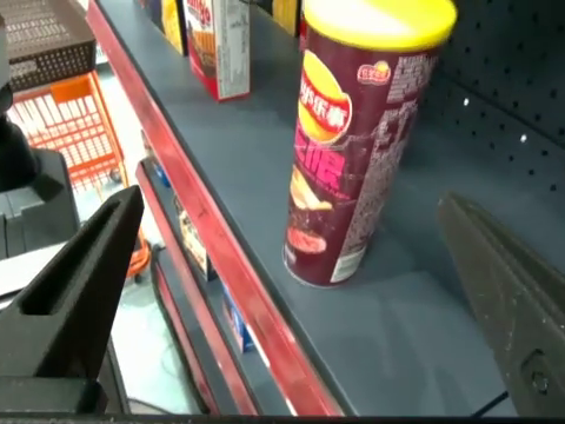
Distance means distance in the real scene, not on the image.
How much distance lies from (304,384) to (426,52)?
0.227 meters

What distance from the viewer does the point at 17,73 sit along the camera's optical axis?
69.5cm

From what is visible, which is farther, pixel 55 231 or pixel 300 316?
pixel 55 231

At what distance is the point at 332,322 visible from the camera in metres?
0.298

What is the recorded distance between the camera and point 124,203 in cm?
10.6

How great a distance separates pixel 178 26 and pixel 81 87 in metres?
0.376

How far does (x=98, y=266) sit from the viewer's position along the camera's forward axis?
0.087 metres

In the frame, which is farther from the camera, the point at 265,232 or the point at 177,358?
the point at 177,358

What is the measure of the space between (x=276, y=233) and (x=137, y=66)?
0.349 meters

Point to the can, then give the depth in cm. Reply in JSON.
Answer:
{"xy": [363, 140], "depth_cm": 20.8}

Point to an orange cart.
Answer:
(55, 106)

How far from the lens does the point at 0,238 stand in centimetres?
45.9

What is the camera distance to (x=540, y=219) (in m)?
0.382

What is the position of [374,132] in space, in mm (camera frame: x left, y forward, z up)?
(-48, 204, 42)

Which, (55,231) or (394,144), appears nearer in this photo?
(394,144)

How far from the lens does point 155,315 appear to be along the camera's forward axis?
4.026 ft

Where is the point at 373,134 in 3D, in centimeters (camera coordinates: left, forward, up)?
(-4.8, 20.4, 4.1)

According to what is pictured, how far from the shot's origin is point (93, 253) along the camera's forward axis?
88 mm

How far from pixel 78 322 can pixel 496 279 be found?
9.5 centimetres
